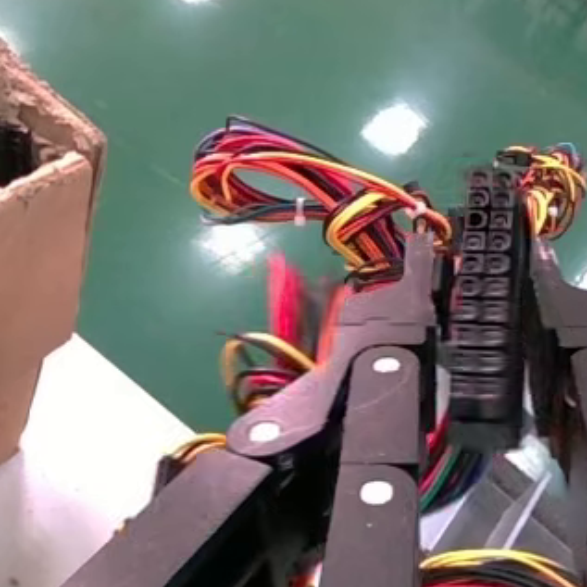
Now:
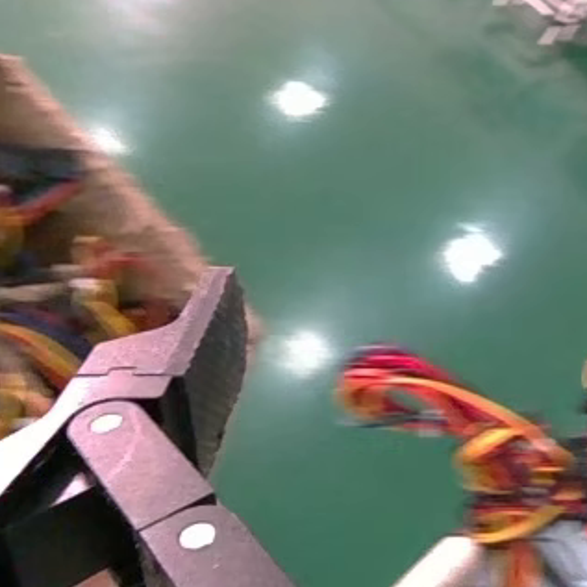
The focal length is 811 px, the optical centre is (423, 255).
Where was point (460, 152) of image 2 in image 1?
[367, 14]
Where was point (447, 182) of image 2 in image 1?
[356, 45]
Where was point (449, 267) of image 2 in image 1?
[366, 132]
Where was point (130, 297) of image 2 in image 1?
out of view
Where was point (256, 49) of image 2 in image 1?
out of view
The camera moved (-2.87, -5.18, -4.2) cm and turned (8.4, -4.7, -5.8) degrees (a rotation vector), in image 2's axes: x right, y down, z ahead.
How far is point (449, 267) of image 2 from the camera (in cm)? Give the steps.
In image 1: (366, 132)
Lens distortion: small
Corrected for the turn = (366, 132) rotated by (-8.4, 4.7, 5.8) degrees = (439, 250)
Disparity in y = 250 - 267 = -17 px
Pixels from centre = 250 - 255 = -5 px
Depth = (focal length * move down - pixels from centre * move ahead) / disparity = (811 * (-5.18) - (-5) * (-4.2)) / (-17) = (-4200.98 - 21) / (-17) = -4221.98 / (-17) = 248.4 cm
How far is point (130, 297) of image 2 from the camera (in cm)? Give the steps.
In image 1: out of view, so can't triangulate
Depth: about 45.6 cm
